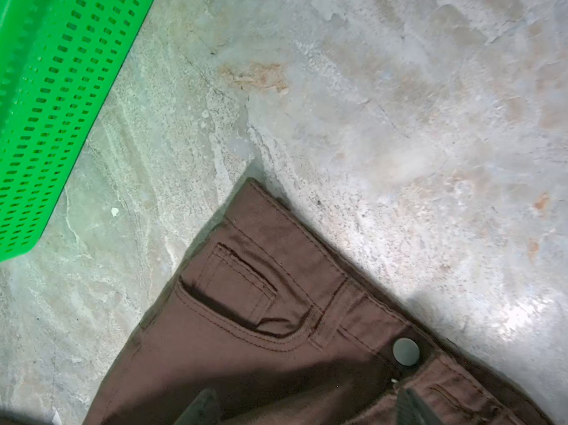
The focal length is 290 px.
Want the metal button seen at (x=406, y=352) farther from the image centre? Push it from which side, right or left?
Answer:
left
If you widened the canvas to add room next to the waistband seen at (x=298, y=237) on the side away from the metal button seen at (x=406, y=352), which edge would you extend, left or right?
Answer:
left
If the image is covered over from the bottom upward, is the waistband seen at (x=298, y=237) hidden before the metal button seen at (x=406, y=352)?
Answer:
no
